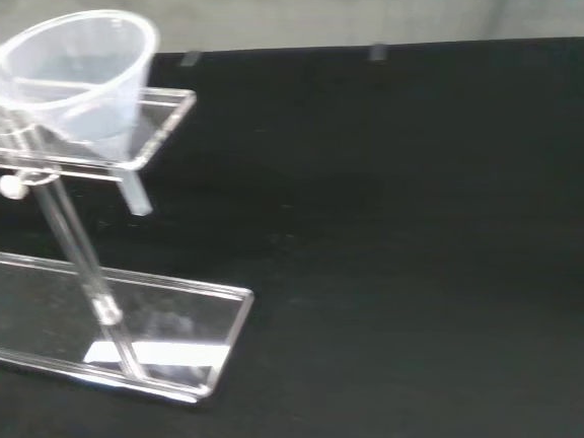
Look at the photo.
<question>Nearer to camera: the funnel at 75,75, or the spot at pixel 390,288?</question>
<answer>the funnel at 75,75</answer>
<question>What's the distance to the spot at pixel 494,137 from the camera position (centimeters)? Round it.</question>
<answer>61 centimeters</answer>
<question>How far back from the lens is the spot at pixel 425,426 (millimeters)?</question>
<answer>386 millimeters</answer>
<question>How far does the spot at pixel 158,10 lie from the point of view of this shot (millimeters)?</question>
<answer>1154 millimeters</answer>
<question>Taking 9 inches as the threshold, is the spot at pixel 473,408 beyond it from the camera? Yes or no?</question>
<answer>yes</answer>
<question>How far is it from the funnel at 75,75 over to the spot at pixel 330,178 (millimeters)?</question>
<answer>289 millimeters</answer>
